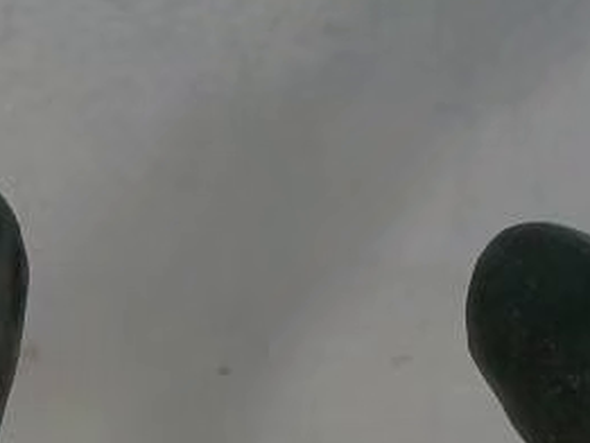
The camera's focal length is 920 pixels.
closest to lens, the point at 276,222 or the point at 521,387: the point at 521,387
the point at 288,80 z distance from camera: 319 millimetres
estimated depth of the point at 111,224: 358 millimetres
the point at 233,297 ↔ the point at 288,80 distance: 116 millimetres
